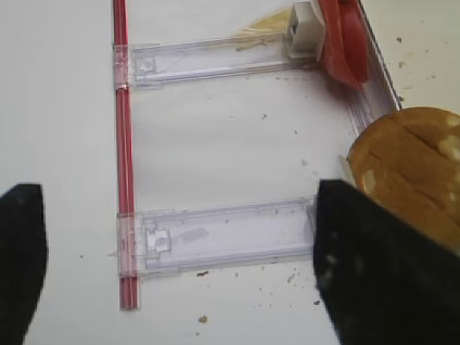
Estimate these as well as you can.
[request] does the tomato slices at (339, 24) fall within 10 centimetres of gripper tips
(Y/N)
[reply] N
